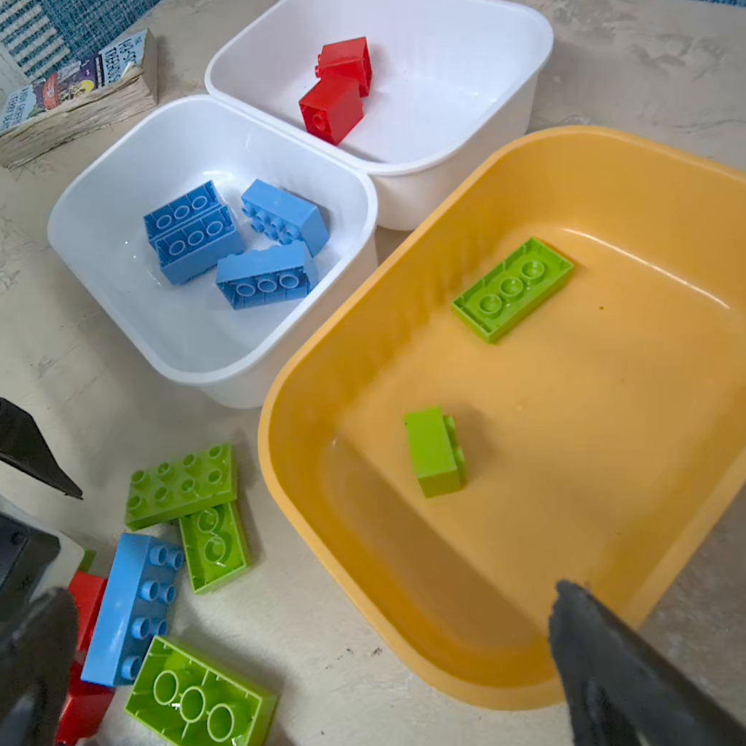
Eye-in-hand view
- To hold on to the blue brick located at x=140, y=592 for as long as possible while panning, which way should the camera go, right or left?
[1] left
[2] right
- [1] left
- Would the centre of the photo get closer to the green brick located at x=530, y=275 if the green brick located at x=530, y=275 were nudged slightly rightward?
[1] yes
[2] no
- [2] no
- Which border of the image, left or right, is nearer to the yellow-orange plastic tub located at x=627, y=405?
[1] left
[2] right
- [2] right
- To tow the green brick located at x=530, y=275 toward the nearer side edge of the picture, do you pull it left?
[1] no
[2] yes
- [1] no
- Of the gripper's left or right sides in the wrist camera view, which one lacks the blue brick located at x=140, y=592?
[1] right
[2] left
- [1] right
